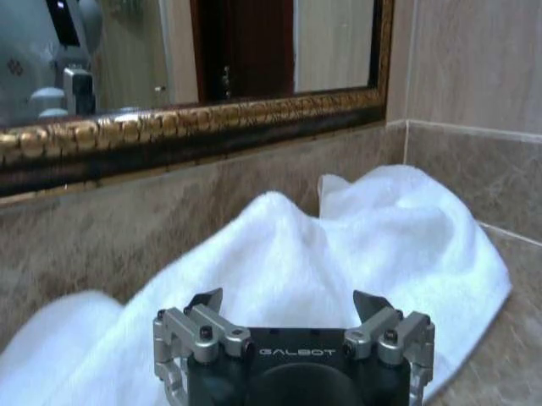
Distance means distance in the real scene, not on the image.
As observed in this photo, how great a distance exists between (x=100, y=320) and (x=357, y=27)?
63.8cm

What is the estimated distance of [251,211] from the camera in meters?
0.278

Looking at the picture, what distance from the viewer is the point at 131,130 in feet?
0.890

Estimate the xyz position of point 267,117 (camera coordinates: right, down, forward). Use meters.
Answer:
(-0.009, -0.085, 0.355)

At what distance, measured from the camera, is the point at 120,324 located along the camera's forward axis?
204 mm

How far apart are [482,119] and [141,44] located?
7.630 ft

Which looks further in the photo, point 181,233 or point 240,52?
point 240,52

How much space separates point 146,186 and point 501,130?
1.733 feet

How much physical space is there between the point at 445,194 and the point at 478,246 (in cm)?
8.5

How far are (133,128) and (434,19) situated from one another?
52.4 centimetres

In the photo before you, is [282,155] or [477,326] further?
[282,155]

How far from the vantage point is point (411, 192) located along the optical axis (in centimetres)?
44.9

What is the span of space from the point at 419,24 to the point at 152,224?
53.8 cm

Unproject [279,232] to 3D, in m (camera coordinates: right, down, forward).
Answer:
(0.006, 0.021, 0.277)

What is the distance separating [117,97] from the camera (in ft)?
6.941

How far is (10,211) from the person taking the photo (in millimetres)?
240

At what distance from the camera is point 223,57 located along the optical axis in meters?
1.312

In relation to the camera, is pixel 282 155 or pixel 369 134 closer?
pixel 282 155

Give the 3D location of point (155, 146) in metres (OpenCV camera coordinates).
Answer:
(-0.125, -0.046, 0.291)

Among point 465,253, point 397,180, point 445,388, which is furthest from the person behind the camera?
point 397,180

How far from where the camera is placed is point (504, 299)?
308 millimetres

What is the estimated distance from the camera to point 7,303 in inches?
9.76

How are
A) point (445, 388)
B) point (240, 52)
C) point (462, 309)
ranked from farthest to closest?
1. point (240, 52)
2. point (462, 309)
3. point (445, 388)
